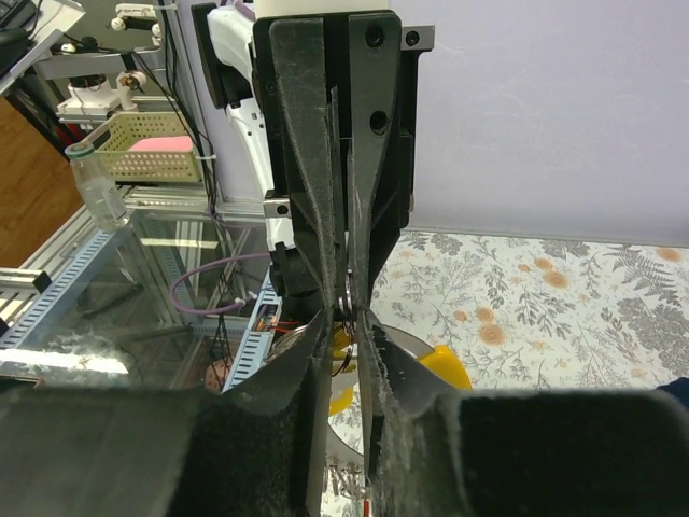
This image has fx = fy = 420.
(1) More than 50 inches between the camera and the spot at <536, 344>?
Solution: No.
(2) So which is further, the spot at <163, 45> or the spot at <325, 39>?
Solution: Of the spot at <163, 45> and the spot at <325, 39>, the one with the larger depth is the spot at <163, 45>.
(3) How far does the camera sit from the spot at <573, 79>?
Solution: In this image, the depth of the spot at <573, 79> is roughly 26.4 inches.
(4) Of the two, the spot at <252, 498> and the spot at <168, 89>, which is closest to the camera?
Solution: Of the spot at <252, 498> and the spot at <168, 89>, the lower depth value goes to the spot at <252, 498>.
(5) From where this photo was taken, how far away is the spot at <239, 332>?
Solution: The spot at <239, 332> appears at a camera distance of 25.6 inches.
